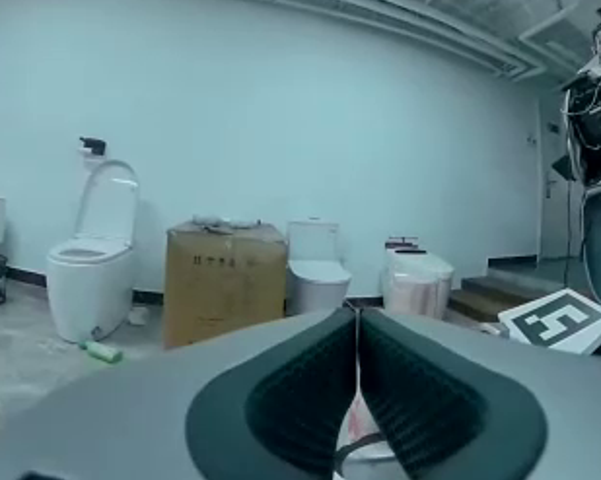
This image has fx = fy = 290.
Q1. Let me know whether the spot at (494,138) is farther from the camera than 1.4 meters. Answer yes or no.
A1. Yes

